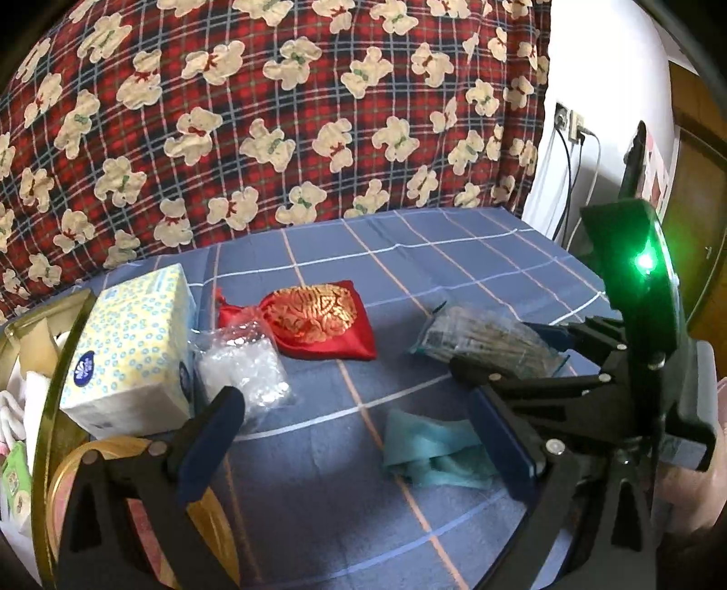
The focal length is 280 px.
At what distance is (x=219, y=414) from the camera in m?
0.086

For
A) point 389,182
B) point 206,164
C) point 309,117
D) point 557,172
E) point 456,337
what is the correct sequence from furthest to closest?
point 557,172, point 389,182, point 309,117, point 206,164, point 456,337

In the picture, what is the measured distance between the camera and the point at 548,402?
0.097 m

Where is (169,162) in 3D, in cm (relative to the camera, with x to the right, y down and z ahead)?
(-22.5, -17.9, 24.4)

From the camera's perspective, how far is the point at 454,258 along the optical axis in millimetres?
328

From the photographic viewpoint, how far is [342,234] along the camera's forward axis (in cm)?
36.1

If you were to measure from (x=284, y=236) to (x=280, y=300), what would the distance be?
0.179 meters

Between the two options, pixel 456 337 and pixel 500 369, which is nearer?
pixel 500 369

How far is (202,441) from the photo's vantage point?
0.071 meters

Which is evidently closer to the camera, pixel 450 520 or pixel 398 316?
pixel 450 520

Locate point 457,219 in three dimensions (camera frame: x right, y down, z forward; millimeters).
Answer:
(171, -152, 427)

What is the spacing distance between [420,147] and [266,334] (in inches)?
14.60

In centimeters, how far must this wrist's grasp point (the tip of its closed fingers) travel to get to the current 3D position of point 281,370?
5.6

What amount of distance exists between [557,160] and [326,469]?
802 mm

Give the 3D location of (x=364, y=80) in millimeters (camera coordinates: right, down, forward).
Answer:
(12, -311, 280)

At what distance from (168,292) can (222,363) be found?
0.074 meters

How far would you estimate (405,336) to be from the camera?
221mm

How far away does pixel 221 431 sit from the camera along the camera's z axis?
3.36 inches

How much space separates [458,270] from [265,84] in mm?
325

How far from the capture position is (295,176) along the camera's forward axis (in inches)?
13.52

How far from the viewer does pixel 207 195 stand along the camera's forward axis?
30.3 centimetres

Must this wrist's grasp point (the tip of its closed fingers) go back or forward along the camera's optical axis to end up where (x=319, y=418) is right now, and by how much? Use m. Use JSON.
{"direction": "forward", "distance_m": 0.032}

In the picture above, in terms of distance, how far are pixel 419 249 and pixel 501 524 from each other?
1.000ft

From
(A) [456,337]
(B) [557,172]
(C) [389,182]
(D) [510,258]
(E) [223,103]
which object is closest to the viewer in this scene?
(A) [456,337]

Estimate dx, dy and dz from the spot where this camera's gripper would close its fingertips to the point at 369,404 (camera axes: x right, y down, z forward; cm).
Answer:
(0.9, 2.6, 4.2)

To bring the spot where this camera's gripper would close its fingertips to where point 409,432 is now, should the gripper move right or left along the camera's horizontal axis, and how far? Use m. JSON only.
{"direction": "right", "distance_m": 0.029}

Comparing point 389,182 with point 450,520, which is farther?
point 389,182
